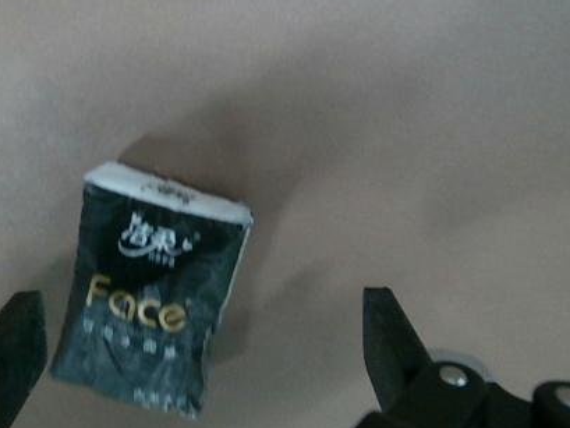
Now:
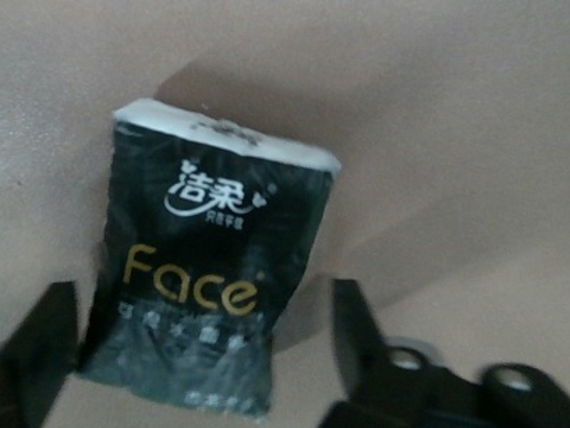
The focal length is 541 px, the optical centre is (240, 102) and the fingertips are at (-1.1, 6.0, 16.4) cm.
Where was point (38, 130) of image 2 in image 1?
[29, 185]
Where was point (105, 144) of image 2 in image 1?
[80, 196]
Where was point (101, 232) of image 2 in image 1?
[72, 265]
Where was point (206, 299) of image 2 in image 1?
[147, 318]
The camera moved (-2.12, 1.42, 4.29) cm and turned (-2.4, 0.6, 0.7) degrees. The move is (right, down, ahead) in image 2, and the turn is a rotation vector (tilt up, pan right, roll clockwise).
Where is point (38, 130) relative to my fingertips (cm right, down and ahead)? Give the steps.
Match in image 1: (29, 185)
Lens distortion: small
With the camera's turn undone = (29, 185) rotated by (2.4, -0.6, -0.7) degrees = (25, 165)
Disparity in y = 165 − 130 = 35 px
Pixels from centre = 165 − 102 = 63 px
Depth = (focal length × move down − pixels from centre × move ahead) ÷ disparity = (541 × 1.42 − 63 × 4.29) ÷ 35 = (768.22 − 270.27) ÷ 35 = 497.95 ÷ 35 = 14.2 cm
Right of the camera = (x − centre x) × depth ÷ focal length = (38 − 240) × 14.2 ÷ 541 = -5.3 cm
Down from the camera = (y − centre y) × depth ÷ focal length = (130 − 102) × 14.2 ÷ 541 = 0.7 cm
Offset = (right, down, depth) − fingertips = (-5.3, 0.7, 14.2) − (-1.1, 6.0, 16.4) = (-4.2, -5.3, -2.2) cm
Between the fingers? no
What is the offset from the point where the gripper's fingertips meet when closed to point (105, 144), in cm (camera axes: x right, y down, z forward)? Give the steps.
Match in image 1: (80, 196)
Lens distortion: small
With the camera's turn undone = (80, 196) rotated by (2.4, -0.6, -0.7) degrees = (76, 175)
Disparity in y = 175 − 144 = 31 px
Pixels from centre = 175 − 102 = 73 px
Depth = (focal length × move down − pixels from centre × move ahead) ÷ disparity = (541 × 1.42 − 73 × 4.29) ÷ 31 = (768.22 − 313.17) ÷ 31 = 455.05 ÷ 31 = 14.7 cm
Right of the camera = (x − centre x) × depth ÷ focal length = (105 − 240) × 14.7 ÷ 541 = -3.7 cm
Down from the camera = (y − centre y) × depth ÷ focal length = (144 − 102) × 14.7 ÷ 541 = 1.1 cm
Offset = (right, down, depth) − fingertips = (-3.7, 1.1, 14.7) − (-1.1, 6.0, 16.4) = (-2.6, -4.9, -1.7) cm
Between the fingers? no
